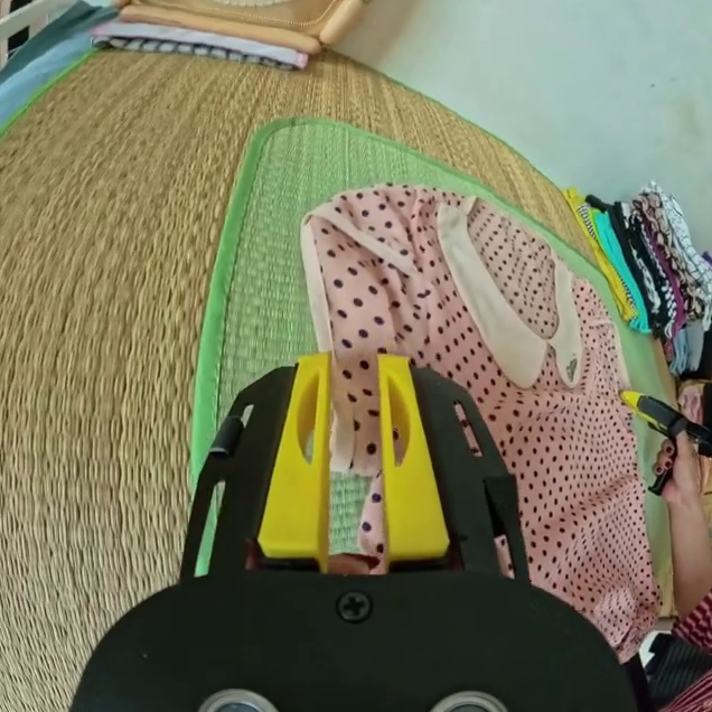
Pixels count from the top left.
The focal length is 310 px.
The actual distance between the spot at pixel (156, 125) and the spot at pixel (294, 338) is close to 28 cm.
The distance from the spot at pixel (532, 611) to the spot at pixel (113, 191) is 34 cm.
The spot at pixel (386, 283) and the spot at pixel (581, 504) are 37 cm apart.
Between the spot at pixel (294, 338) and the spot at pixel (532, 611), the greater distance from the camera belongs to the spot at pixel (294, 338).
The spot at pixel (144, 396) has a depth from the camera of 17 cm.
Comparing the spot at pixel (581, 504) with the spot at pixel (156, 125), the object at greater depth is the spot at pixel (581, 504).
The depth of the spot at pixel (386, 283) is 28 cm.
